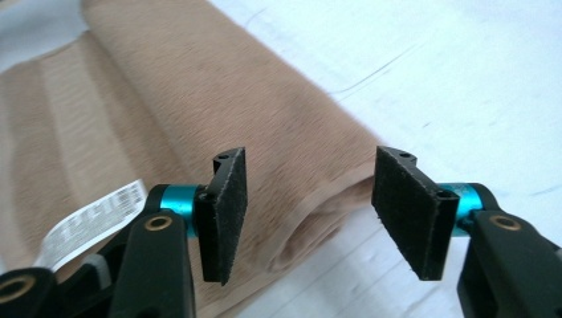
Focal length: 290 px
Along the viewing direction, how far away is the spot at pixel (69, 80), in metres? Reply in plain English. The range from the camera to the spot at pixel (69, 80) is 0.293m.
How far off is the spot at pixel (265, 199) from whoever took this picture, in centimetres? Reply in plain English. The range from the camera to the spot at pixel (265, 199) is 13.5cm.
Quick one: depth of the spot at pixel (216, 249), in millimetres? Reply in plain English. The range from the camera to the spot at pixel (216, 249) is 75mm.
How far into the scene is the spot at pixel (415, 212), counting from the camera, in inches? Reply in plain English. The spot at pixel (415, 212) appears at a camera distance of 3.1in.
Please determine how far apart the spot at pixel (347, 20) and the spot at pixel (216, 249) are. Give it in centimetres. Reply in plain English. The vector from the spot at pixel (347, 20) to the spot at pixel (216, 249) has a length of 25.3cm.
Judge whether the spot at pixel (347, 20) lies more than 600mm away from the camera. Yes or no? no
